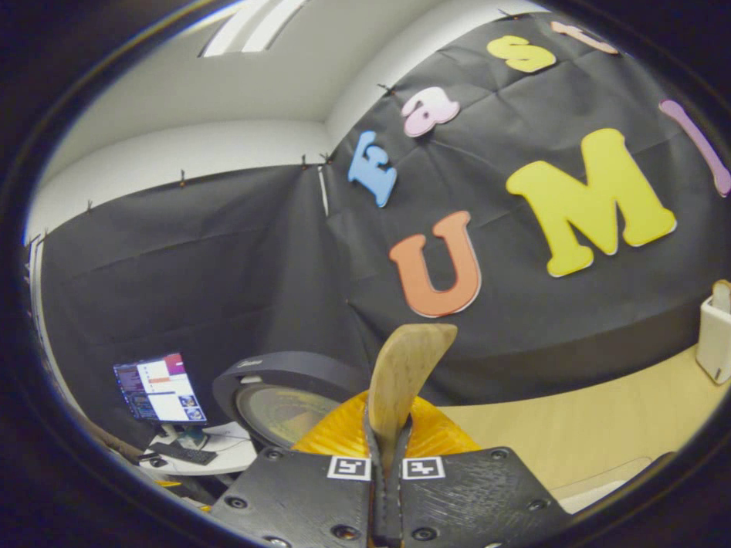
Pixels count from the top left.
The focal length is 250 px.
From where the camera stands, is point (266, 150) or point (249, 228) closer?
point (249, 228)

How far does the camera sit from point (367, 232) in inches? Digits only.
40.8

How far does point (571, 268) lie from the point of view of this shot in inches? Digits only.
17.5

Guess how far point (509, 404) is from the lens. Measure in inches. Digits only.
20.8

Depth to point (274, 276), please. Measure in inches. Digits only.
43.1

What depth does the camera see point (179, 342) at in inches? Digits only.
36.2

